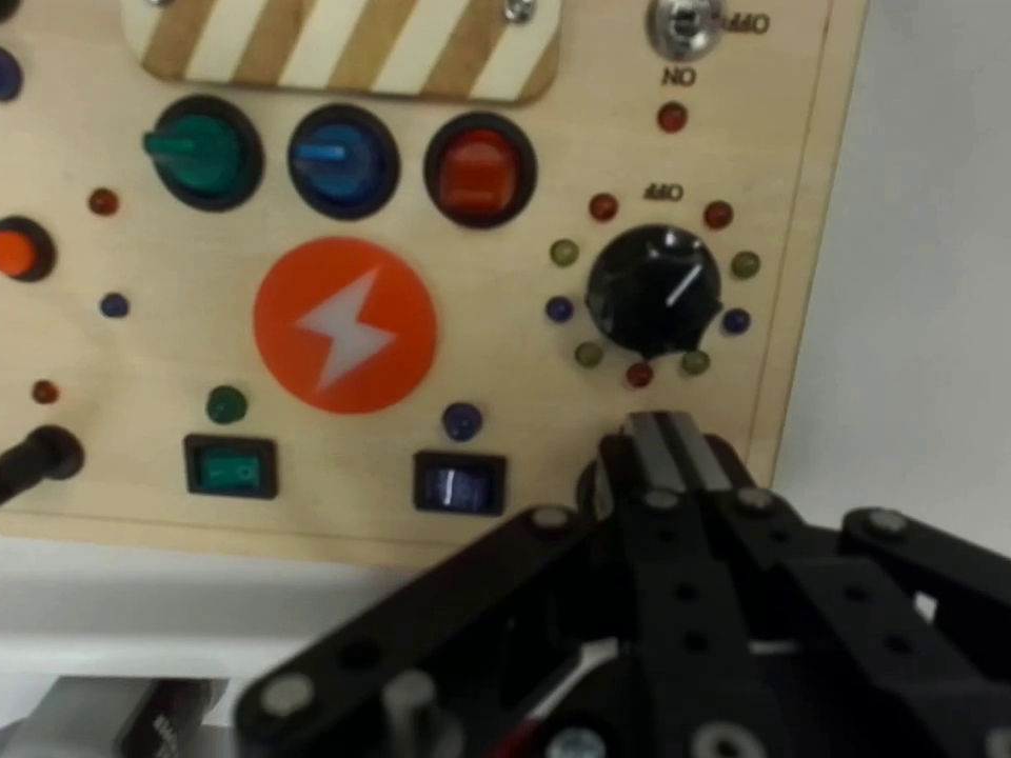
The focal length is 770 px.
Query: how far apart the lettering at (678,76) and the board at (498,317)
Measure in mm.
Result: 58
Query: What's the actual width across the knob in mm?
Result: 26
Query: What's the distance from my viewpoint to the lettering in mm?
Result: 144
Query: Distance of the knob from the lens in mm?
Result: 150
